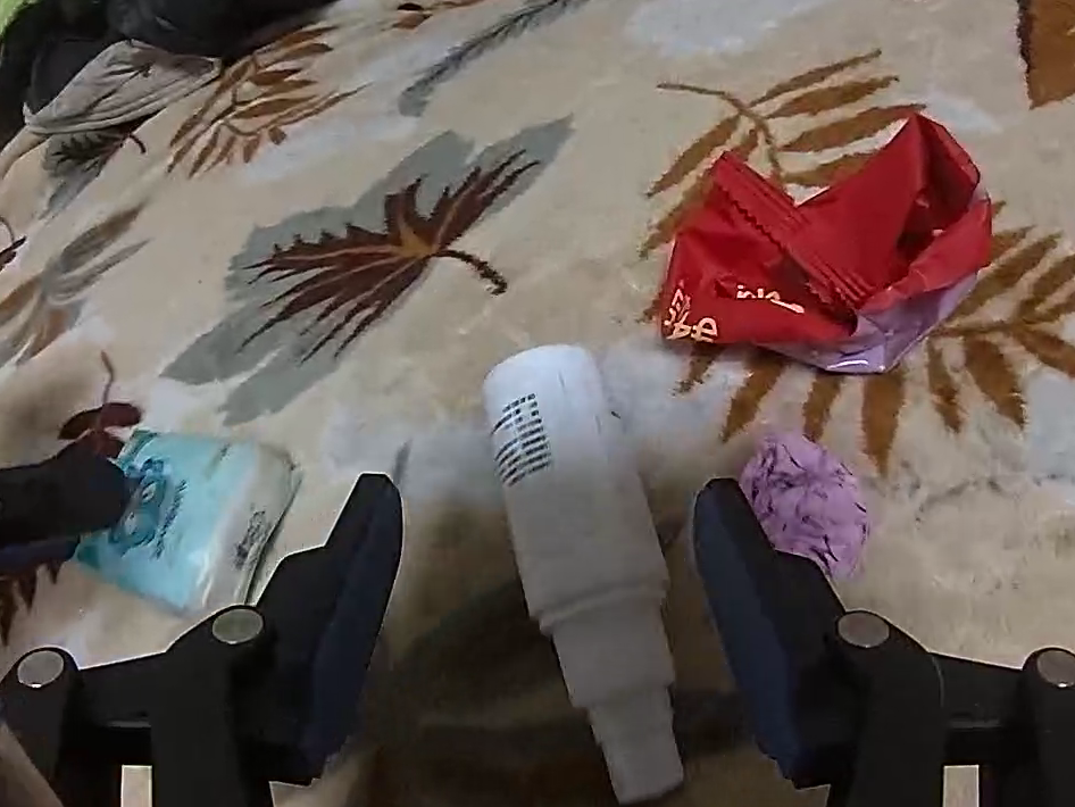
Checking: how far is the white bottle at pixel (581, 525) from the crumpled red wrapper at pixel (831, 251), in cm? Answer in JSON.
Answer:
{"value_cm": 8.1}
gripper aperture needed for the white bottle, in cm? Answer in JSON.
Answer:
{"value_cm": 2.8}
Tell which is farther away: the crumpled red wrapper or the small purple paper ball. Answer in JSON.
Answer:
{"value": "crumpled red wrapper"}
